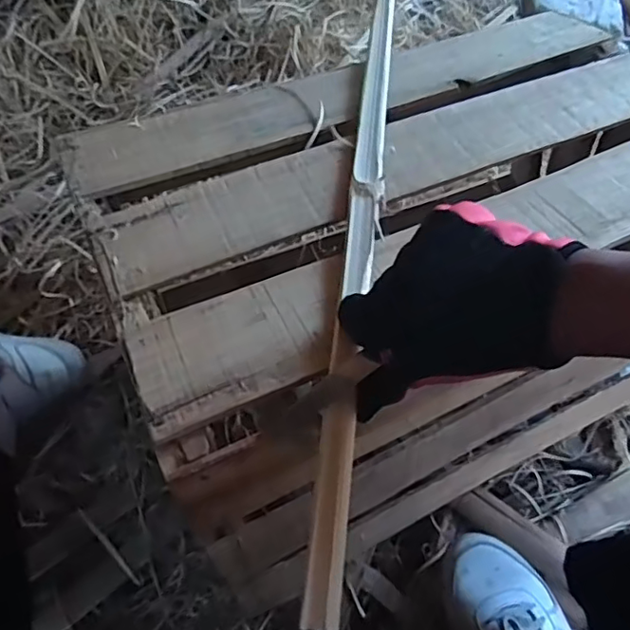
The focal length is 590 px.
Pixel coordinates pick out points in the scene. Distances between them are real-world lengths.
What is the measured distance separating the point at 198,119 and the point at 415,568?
0.525 meters

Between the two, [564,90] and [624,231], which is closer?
[624,231]

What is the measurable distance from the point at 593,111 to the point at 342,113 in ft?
0.795

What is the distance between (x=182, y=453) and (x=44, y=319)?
56.0 centimetres

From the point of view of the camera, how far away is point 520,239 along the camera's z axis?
1.021 feet

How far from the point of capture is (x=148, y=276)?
446 mm

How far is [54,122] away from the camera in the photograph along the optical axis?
0.930m

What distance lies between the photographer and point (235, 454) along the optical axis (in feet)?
1.217

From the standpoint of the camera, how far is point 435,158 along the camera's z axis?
505 mm

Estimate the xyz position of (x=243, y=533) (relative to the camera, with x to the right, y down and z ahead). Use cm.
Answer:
(-5.1, 16.0, 46.4)

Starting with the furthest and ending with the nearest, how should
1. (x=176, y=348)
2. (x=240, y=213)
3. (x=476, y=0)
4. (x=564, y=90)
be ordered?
(x=476, y=0) > (x=564, y=90) > (x=240, y=213) > (x=176, y=348)

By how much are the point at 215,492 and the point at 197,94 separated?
2.382 ft

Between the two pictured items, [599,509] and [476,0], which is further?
[476,0]

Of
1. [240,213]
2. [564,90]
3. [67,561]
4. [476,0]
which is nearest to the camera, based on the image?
[240,213]

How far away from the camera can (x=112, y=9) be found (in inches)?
37.65

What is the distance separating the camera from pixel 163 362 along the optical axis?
1.306 feet

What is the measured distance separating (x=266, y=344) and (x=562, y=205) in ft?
0.875

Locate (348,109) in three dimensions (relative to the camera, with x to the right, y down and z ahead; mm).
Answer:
(33, -199, 557)

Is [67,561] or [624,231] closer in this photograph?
[624,231]

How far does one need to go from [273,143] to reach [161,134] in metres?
0.102

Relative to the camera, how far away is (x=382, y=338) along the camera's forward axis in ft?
1.148

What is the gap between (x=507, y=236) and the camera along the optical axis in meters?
0.314

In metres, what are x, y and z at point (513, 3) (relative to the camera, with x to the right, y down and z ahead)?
(0.406, -0.638, 1.126)
